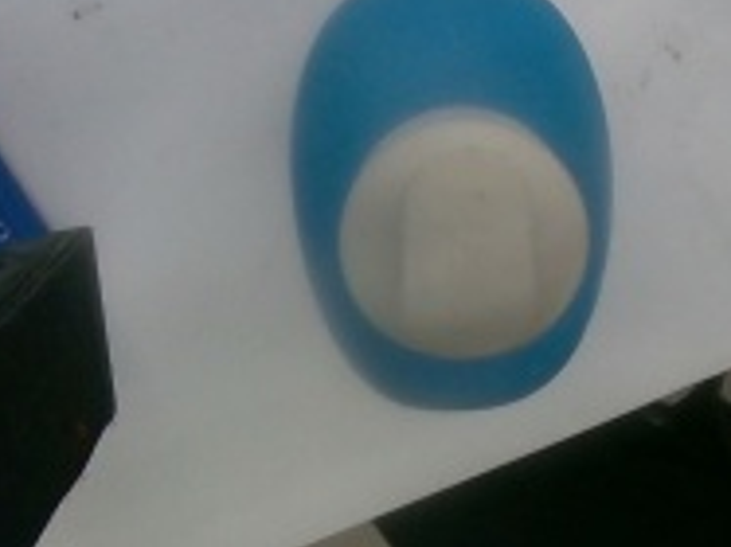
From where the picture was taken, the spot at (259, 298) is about 30.4 centimeters away.
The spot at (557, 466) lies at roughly 47.2 centimeters from the camera.
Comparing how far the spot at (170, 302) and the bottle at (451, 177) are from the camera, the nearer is the bottle at (451, 177).
